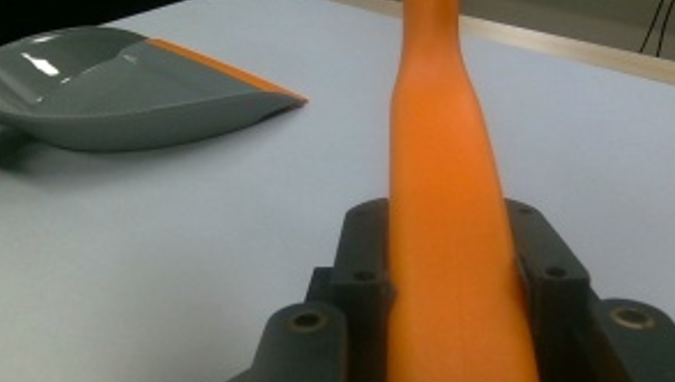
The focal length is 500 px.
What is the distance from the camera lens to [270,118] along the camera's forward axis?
0.31 meters

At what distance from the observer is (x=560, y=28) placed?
132.6cm

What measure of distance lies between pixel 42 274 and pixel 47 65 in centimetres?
20.9

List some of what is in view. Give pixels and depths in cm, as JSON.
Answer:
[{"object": "handle", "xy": [457, 281], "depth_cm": 7.9}]

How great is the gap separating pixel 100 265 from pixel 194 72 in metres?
0.19

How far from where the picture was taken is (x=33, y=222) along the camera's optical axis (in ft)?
0.81

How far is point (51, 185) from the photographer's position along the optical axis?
0.27m

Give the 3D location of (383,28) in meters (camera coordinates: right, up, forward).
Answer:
(0.040, 0.137, 0.427)

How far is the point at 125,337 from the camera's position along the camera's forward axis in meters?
0.18

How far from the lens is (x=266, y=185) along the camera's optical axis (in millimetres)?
254

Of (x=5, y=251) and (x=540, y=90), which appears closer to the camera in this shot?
(x=5, y=251)

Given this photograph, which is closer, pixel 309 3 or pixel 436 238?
pixel 436 238

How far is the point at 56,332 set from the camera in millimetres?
189

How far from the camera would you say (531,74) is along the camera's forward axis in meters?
0.34

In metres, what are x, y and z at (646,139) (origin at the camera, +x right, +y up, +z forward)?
(0.170, 0.029, 0.259)

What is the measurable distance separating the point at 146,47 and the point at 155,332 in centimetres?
28.6

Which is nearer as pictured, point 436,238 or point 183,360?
point 436,238
